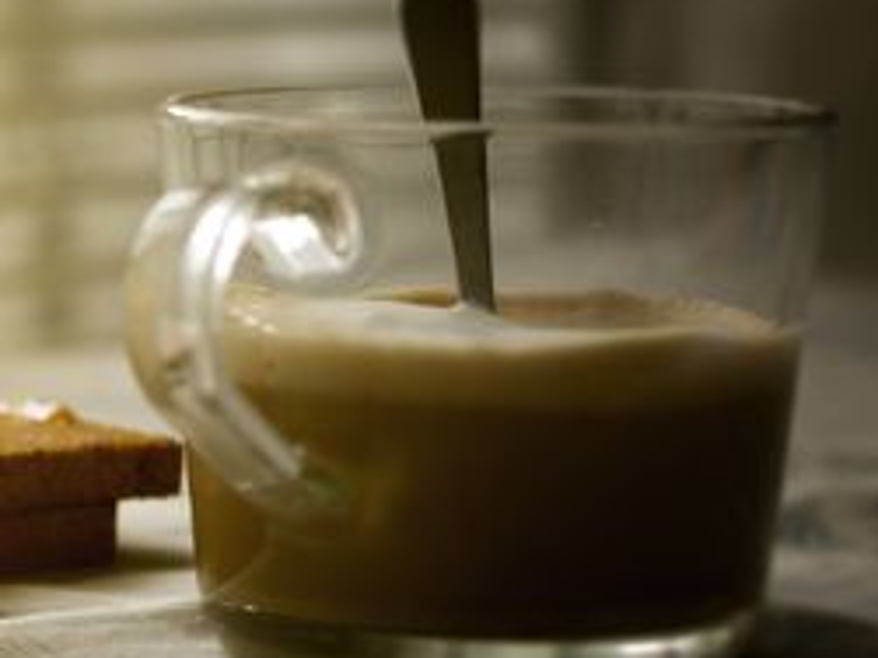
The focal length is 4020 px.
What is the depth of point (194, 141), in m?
0.68
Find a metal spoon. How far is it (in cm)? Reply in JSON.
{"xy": [452, 99], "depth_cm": 68.8}
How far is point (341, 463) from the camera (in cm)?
64.8
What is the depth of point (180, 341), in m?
0.63
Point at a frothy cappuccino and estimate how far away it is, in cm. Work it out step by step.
Position in the image: (505, 463)
Endpoints: (190, 477), (785, 442)
Span in the image = sqrt((785 - 190)^2 + (477 - 442)^2) = 596 px
Actual span: about 9.6 cm
Distance = focal length * actual span / span in the image = 4020 * 9.6 / 596 = 64.8 cm
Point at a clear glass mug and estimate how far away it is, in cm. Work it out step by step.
Position in the image: (477, 411)
Endpoints: (134, 369), (792, 383)
Span in the image = sqrt((792 - 134)^2 + (383 - 369)^2) = 658 px
Actual span: about 10.7 cm
Distance = focal length * actual span / span in the image = 4020 * 10.7 / 658 = 65.4 cm
